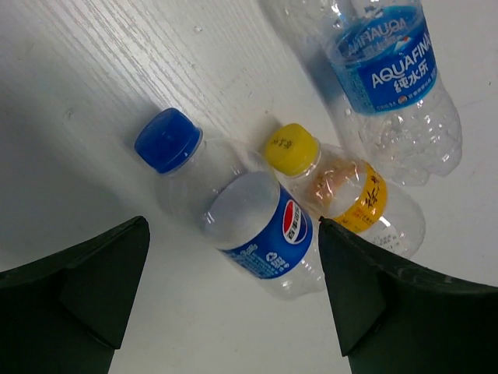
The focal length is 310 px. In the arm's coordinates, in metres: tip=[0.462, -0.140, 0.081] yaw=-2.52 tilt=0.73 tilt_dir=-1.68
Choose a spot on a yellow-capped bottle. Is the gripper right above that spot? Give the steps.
Yellow-capped bottle: at (338, 187)
Going straight down, the gripper lands at: (186, 186)
Gap right in the picture: about 0.089 m
Gap up in the picture: about -0.003 m
Picture right, in the arm's axes = (cos(yaw), sin(yaw)) = (cos(-2.52), sin(-2.52)) = (-0.813, -0.582)
Picture up, in the arm's axes = (-sin(yaw), cos(yaw)) = (0.582, -0.813)
Move = gap right * picture right + gap up * picture up = 0.089 * (-0.813, -0.582) + (-0.003) * (0.582, -0.813) = (-0.074, -0.049) m
New position = tip + move = (0.462, -0.140) + (-0.074, -0.049) = (0.388, -0.189) m
Distance to move = sqrt((-0.074)^2 + (-0.049)^2) = 0.089 m
Lined up (within 0.02 m)? 0.089 >= 0.02, so no
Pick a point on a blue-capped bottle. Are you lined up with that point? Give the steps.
Blue-capped bottle: at (219, 186)
Going straight down, the gripper lands at: (186, 186)
Gap right in the picture: about 0.022 m
Gap up in the picture: about -0.004 m
Picture right, in the arm's axes = (cos(yaw), sin(yaw)) = (cos(-2.52), sin(-2.52)) = (-0.813, -0.582)
Picture up, in the arm's axes = (-sin(yaw), cos(yaw)) = (0.582, -0.813)
Move = gap right * picture right + gap up * picture up = 0.022 * (-0.813, -0.582) + (-0.004) * (0.582, -0.813) = (-0.020, -0.010) m
New position = tip + move = (0.462, -0.140) + (-0.020, -0.010) = (0.442, -0.150) m
Distance to move = sqrt((-0.020)^2 + (-0.010)^2) = 0.022 m
Lined up (within 0.02 m)? 0.022 >= 0.02, so no
